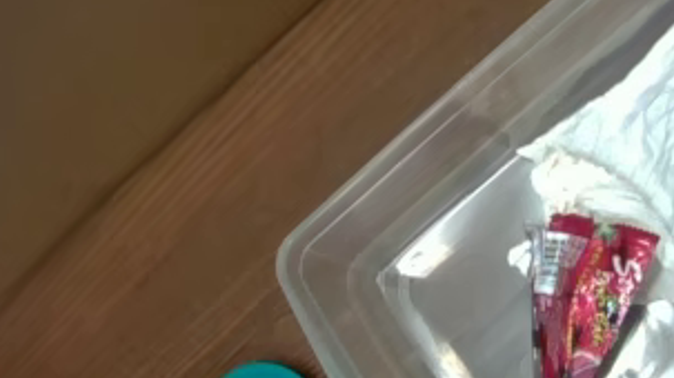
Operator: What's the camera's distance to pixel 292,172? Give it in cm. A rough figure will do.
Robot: Depth: 52 cm.
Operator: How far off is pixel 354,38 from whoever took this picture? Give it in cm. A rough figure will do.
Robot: It's 52 cm away.
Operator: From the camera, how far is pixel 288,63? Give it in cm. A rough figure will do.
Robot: I'd estimate 54 cm.
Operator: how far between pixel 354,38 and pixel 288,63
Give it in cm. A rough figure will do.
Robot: ~6 cm
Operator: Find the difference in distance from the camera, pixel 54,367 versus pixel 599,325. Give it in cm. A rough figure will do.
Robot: My estimate is 23 cm.
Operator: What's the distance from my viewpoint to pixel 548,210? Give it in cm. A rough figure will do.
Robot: I'd say 40 cm.
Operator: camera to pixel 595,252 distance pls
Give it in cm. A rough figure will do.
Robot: It's about 35 cm away.
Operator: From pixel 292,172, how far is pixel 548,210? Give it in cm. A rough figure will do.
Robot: Roughly 19 cm in a straight line.
